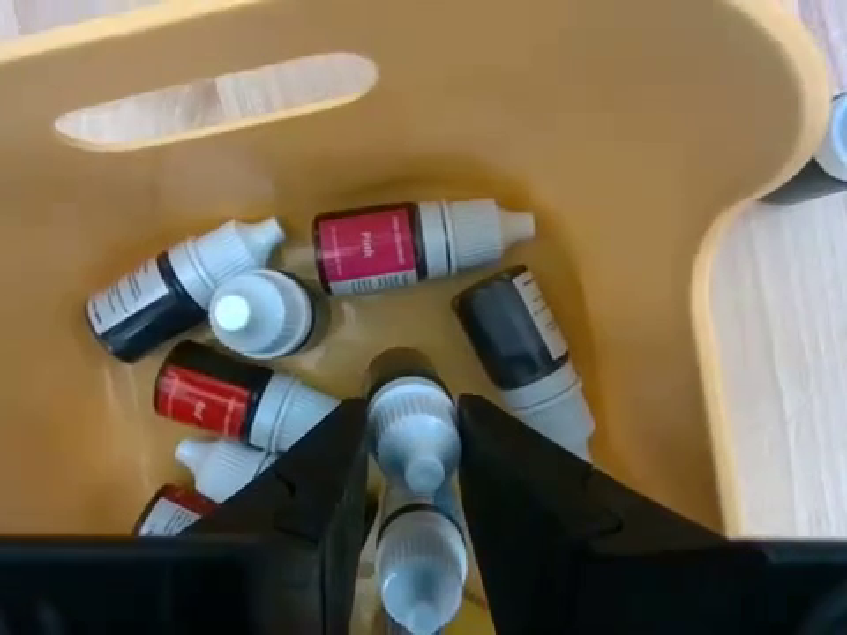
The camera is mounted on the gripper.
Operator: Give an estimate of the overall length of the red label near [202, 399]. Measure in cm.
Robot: It's about 2.2 centimetres long.
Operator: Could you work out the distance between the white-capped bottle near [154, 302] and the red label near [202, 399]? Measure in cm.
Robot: About 2.4 centimetres apart.
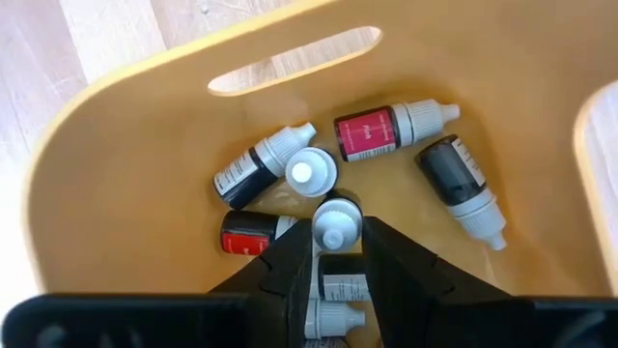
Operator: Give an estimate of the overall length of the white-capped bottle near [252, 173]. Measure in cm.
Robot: It's about 4.9 centimetres long.
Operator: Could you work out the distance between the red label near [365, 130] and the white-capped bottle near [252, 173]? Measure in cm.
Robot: About 4.9 centimetres apart.
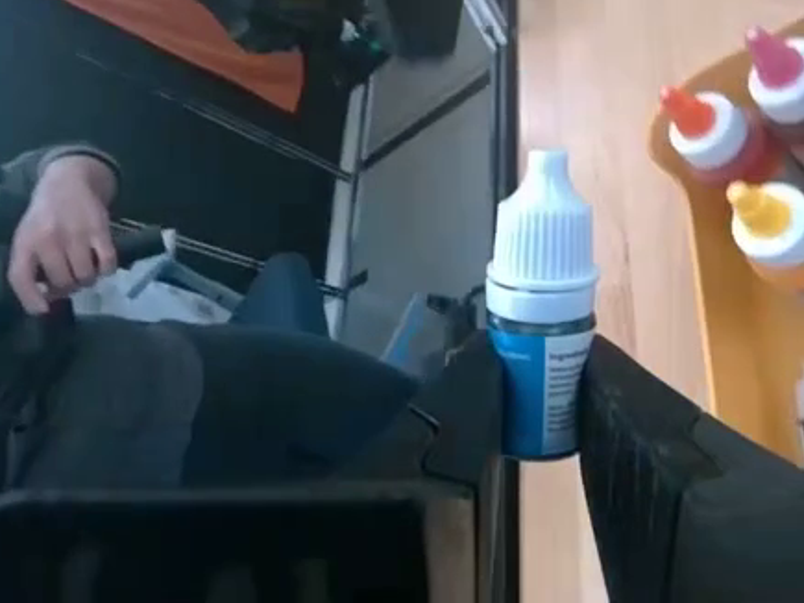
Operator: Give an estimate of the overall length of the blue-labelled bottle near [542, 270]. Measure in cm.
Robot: It's about 4.9 centimetres long.
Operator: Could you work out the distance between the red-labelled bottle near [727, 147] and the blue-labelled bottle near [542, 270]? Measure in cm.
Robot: About 17.8 centimetres apart.
